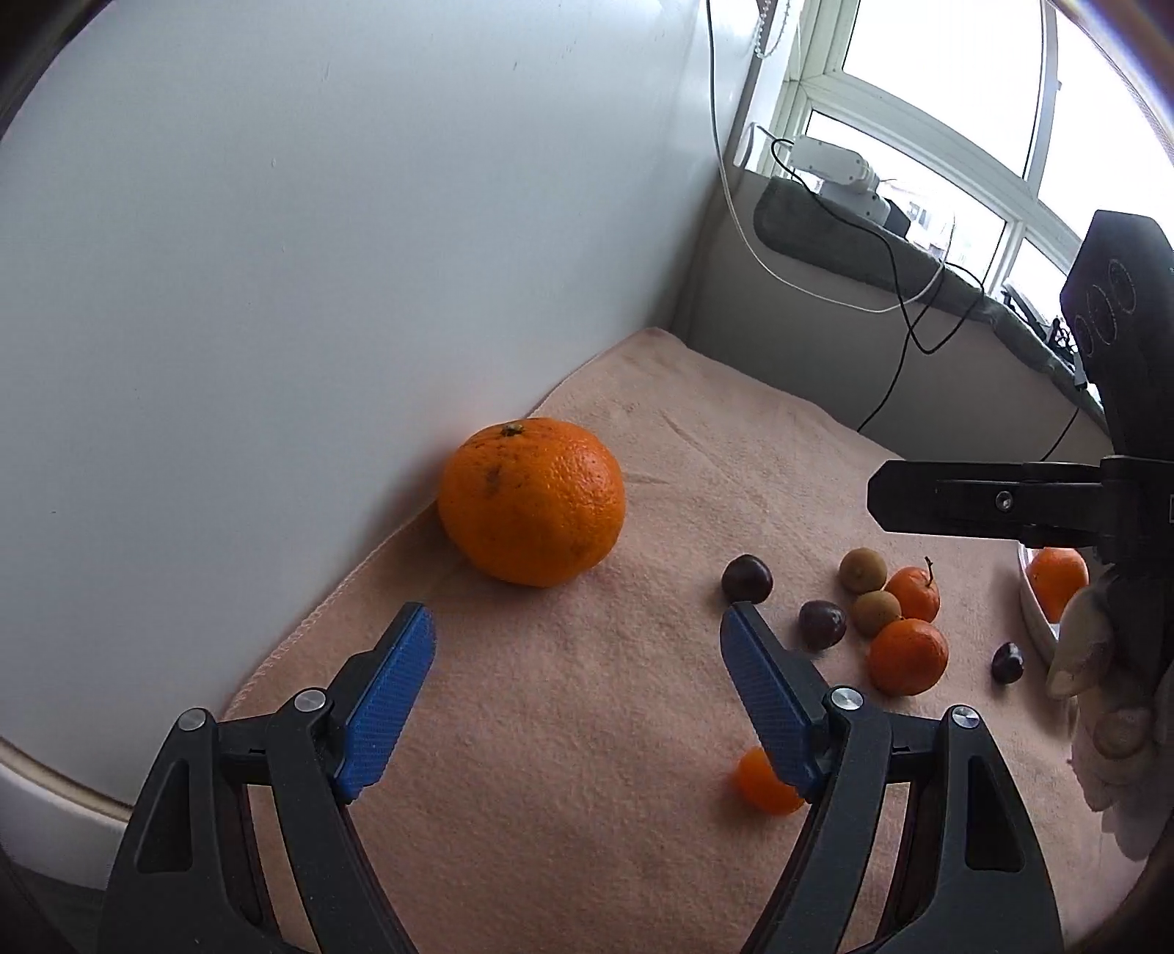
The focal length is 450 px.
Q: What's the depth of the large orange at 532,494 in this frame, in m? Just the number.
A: 0.148
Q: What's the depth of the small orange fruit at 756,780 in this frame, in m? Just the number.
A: 0.117
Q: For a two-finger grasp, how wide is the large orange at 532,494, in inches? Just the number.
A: 2.7
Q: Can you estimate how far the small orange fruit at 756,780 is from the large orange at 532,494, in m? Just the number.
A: 0.123
